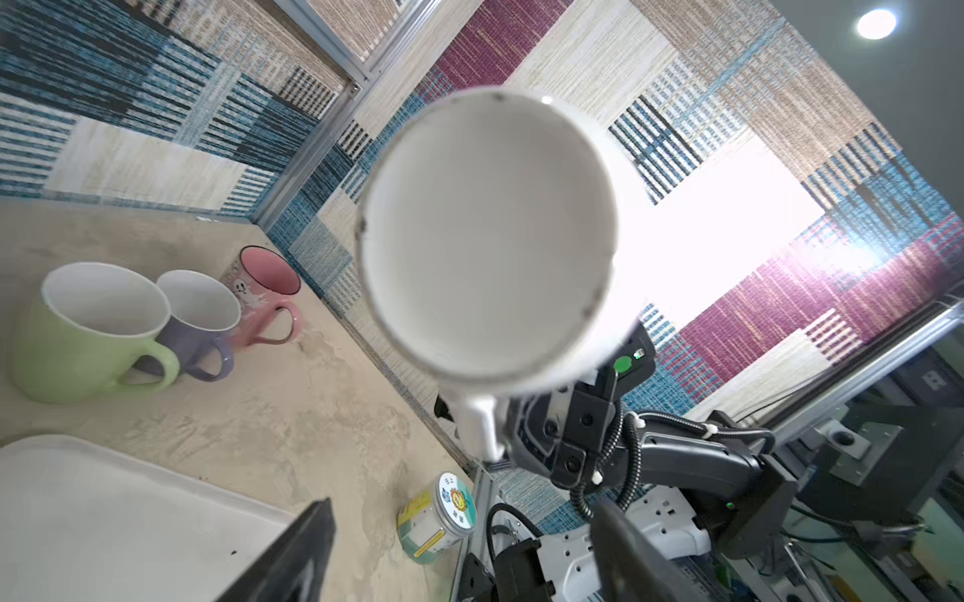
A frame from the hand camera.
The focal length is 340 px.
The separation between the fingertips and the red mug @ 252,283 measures four hundred thirty-four millimetres.
